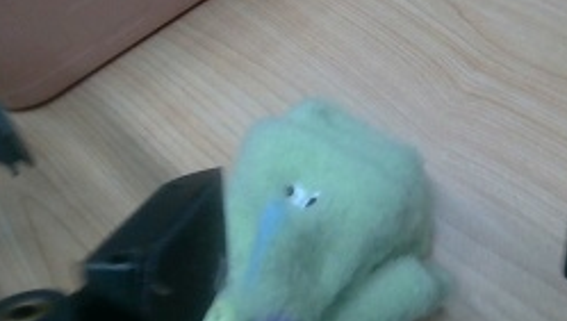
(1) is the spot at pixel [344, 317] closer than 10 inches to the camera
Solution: yes
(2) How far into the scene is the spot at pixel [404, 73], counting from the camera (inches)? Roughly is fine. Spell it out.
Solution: ten inches
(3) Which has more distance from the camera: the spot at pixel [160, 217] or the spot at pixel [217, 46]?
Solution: the spot at pixel [217, 46]
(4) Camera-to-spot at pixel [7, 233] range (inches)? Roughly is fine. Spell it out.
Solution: nine inches
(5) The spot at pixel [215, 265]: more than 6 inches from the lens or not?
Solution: no
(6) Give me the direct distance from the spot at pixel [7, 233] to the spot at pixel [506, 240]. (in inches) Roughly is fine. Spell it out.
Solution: nine inches
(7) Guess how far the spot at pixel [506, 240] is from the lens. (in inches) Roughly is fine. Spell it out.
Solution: seven inches
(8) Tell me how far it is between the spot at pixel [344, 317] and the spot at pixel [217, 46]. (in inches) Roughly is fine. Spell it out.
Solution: seven inches
